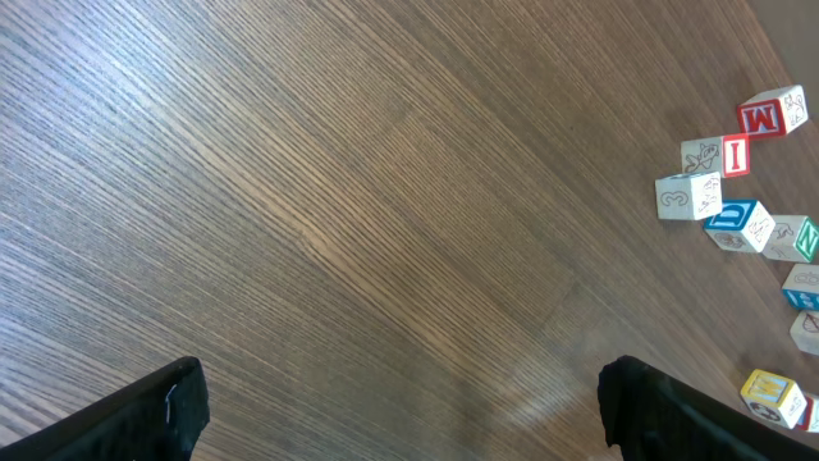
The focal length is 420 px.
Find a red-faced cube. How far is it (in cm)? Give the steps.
Location: (772, 114)
Opposite edges: (768, 92), (777, 136)
Apparent size = √((777 − 768)² + (136 − 92)²) = 45 px
True size ≈ 3.5 cm
Depth = focal length × true size ÷ apparent size = 420 × 3.5 ÷ 45 = 32.7 cm
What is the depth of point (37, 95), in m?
0.175
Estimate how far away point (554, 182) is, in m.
0.278
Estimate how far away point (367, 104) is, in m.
0.229
